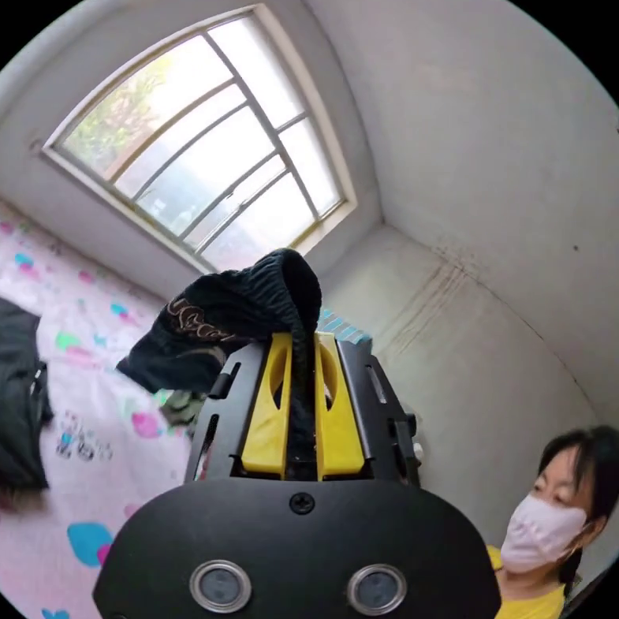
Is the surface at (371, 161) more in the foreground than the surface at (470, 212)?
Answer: No
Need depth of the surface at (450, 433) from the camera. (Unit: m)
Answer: 1.50 m
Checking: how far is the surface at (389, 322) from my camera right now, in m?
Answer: 2.10 m
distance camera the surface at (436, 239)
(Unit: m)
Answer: 2.06 m
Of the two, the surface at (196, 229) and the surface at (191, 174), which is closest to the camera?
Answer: The surface at (191, 174)
